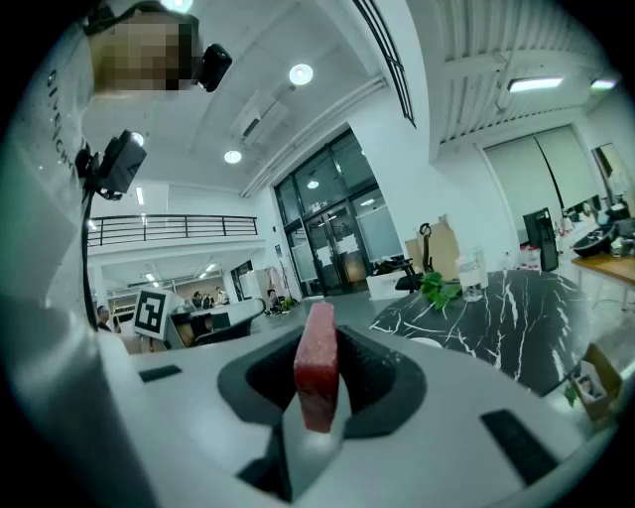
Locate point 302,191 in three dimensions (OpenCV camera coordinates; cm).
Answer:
(-62.5, -209.4, 493.5)

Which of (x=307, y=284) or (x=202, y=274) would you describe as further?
(x=202, y=274)

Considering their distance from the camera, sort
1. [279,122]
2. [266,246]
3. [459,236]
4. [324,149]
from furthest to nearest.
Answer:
[266,246] → [324,149] → [279,122] → [459,236]

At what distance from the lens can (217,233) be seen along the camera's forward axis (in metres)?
4.602

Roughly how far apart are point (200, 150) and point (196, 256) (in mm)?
3445

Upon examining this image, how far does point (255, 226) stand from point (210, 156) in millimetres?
3046

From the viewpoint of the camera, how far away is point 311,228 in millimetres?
4708

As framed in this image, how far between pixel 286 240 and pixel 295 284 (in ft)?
5.130

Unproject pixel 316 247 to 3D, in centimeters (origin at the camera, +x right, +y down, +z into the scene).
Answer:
(-13.2, -15.9, 465.3)

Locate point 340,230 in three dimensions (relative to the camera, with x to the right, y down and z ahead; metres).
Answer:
(0.574, -0.613, 4.125)

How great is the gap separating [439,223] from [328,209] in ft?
9.298

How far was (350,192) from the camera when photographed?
3790 mm

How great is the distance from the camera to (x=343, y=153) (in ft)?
12.840

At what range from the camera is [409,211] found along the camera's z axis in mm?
2825

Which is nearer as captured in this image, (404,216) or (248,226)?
(404,216)

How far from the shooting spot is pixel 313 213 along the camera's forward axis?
451.2cm

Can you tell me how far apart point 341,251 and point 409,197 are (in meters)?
2.178

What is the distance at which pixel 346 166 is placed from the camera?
3.906m

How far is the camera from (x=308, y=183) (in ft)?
15.648

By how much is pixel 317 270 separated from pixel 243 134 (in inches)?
174.70

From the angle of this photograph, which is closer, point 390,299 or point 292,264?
point 390,299

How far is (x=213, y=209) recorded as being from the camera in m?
4.616

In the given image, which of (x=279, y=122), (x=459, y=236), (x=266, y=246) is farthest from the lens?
(x=266, y=246)
